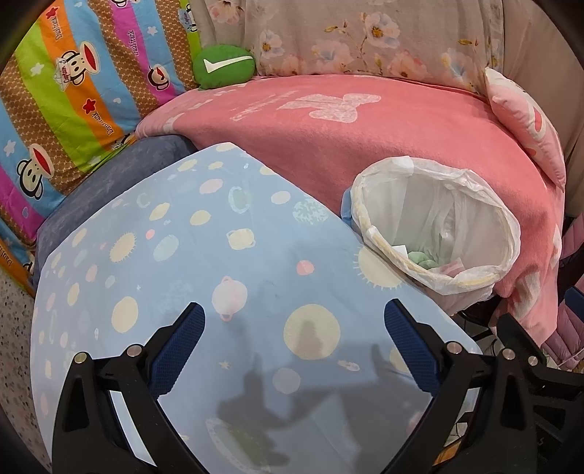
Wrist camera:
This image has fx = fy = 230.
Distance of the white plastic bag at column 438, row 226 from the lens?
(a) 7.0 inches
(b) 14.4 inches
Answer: (b)
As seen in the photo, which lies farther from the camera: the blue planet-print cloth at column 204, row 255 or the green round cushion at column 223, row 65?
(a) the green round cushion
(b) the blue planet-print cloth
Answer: (a)
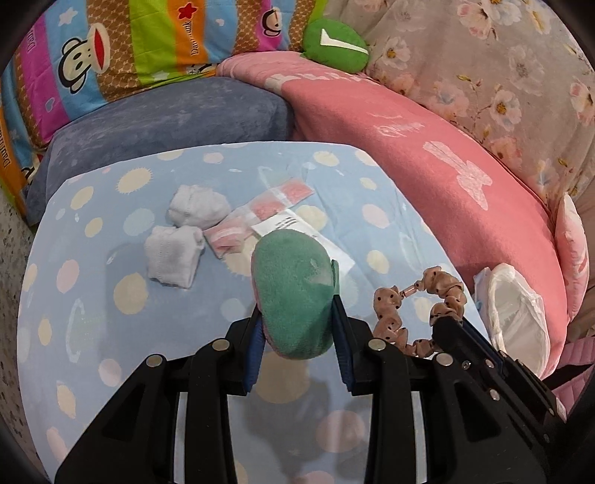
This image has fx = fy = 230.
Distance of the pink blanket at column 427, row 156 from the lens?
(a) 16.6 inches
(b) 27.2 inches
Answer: (a)
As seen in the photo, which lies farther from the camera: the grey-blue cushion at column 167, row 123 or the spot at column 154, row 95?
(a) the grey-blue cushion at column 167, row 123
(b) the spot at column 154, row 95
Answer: (b)
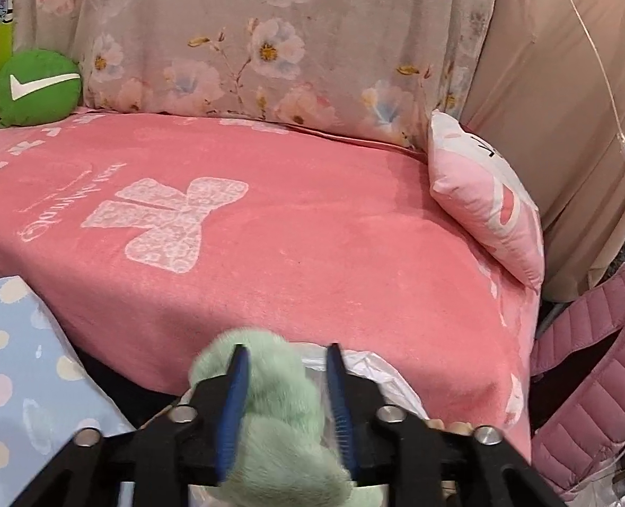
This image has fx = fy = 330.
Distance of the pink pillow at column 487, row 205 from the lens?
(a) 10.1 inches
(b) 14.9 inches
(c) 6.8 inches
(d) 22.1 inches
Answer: (d)
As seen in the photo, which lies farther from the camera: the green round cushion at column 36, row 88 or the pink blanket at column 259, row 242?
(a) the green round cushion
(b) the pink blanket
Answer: (a)
